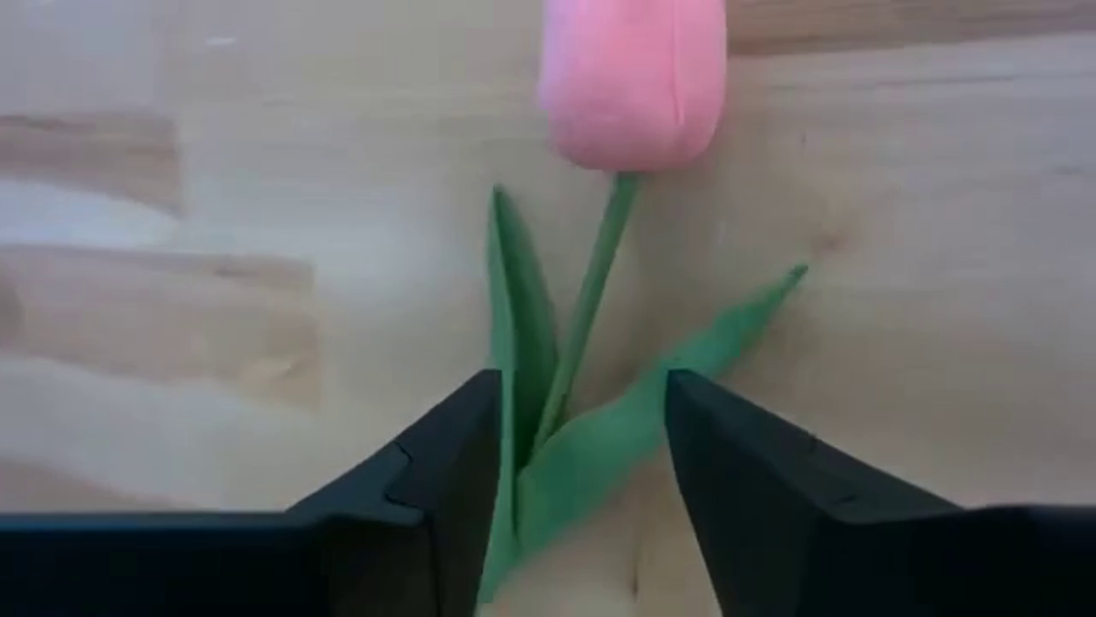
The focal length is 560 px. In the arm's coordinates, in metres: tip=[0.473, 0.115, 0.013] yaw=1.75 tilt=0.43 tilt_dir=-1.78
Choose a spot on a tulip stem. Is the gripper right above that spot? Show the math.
Tulip stem: pixel (625, 185)
Where the gripper would land: (623, 369)
Error right in the picture ≈ -0.001 m
Error up in the picture ≈ 0.041 m
Picture right, in the arm's axes = (cos(yaw), sin(yaw)) = (cos(1.75), sin(1.75)) = (-0.178, 0.984)
Picture up, in the arm's axes = (-sin(yaw), cos(yaw)) = (-0.984, -0.178)
Move = error right × picture right + error up × picture up = -0.001 × (-0.178, 0.984) + 0.041 × (-0.984, -0.178) = (-0.040, -0.008) m
Goal = tip + move = (0.473, 0.115) + (-0.040, -0.008) = (0.433, 0.107) m
Length of the move = √((-0.040)² + (-0.008)²) = 0.041 m
Lined up (within 0.02 m)? 0.041 ≥ 0.02, so no
